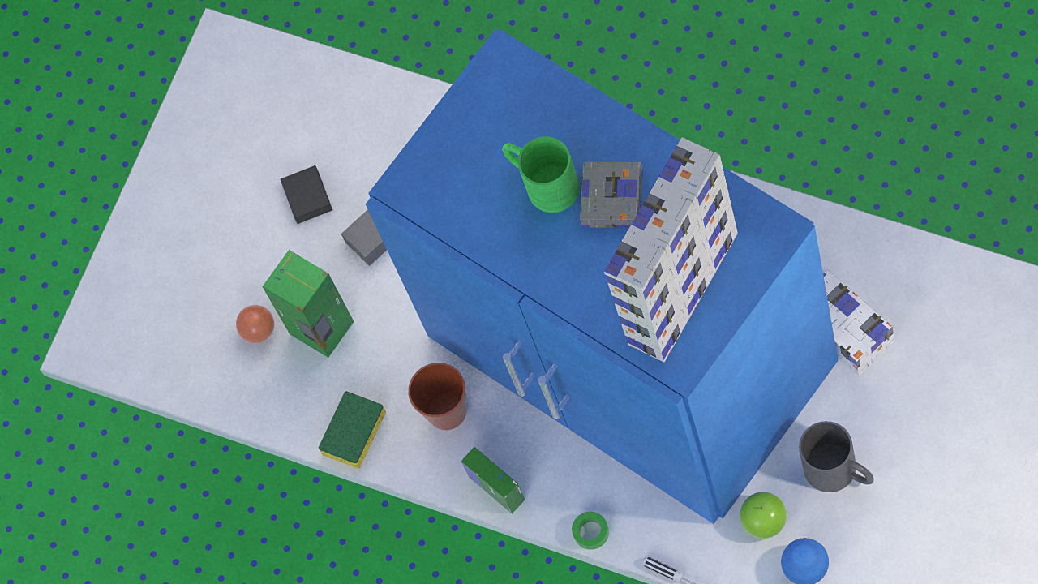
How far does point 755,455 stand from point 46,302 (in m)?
1.53

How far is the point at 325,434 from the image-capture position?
512.8cm

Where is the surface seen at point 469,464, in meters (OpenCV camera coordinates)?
(-0.069, 0.244, 5.032)

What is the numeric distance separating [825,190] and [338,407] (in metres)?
1.11

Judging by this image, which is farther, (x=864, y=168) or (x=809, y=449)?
(x=864, y=168)

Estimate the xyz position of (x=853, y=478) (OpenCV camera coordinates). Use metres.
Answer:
(0.470, 0.263, 4.996)

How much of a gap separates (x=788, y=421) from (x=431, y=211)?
2.185 feet

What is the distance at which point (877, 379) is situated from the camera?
5.07m

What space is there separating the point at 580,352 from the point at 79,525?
146.5 centimetres

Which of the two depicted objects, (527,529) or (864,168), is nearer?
(527,529)

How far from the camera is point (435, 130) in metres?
4.75

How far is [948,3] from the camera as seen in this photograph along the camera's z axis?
5958 millimetres

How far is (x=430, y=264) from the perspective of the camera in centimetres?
477.9

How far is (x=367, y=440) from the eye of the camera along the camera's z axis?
16.806 feet

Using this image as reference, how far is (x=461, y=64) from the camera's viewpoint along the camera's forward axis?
6.05 m

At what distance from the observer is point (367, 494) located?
5.79 metres

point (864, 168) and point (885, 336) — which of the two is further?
point (864, 168)
